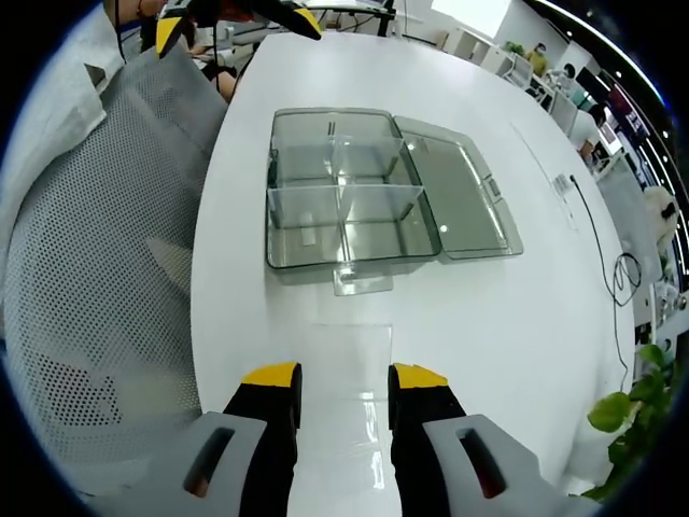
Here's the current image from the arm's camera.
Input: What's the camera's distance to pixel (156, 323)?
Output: around 13.0 centimeters
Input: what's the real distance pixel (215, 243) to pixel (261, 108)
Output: around 21.0 centimeters
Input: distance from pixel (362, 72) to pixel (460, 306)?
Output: around 42.5 centimeters
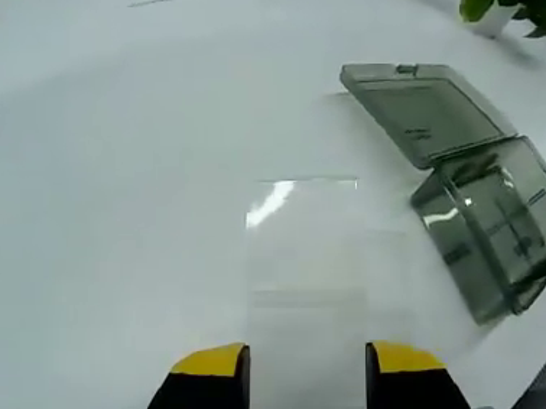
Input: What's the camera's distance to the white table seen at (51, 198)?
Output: around 17.8 centimeters
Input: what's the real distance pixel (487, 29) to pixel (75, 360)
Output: around 84.6 centimeters
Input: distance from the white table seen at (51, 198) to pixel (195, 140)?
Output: around 11.9 centimeters
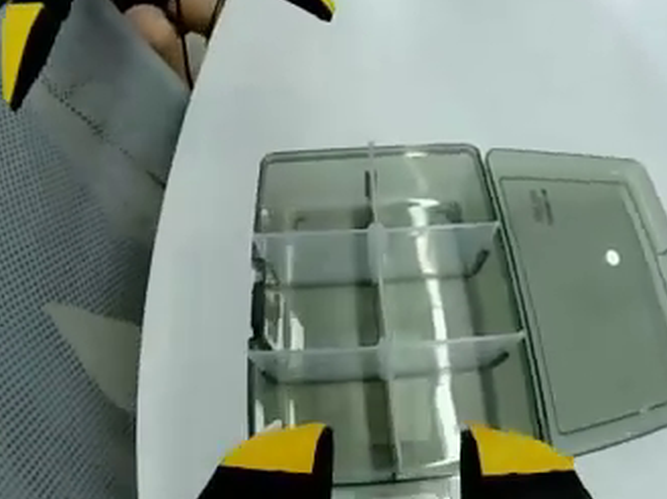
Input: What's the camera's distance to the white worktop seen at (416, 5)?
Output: around 37.3 centimeters
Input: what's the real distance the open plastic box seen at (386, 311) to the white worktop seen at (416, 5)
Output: around 31.9 centimeters
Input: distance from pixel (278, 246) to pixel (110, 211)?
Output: around 14.5 centimeters
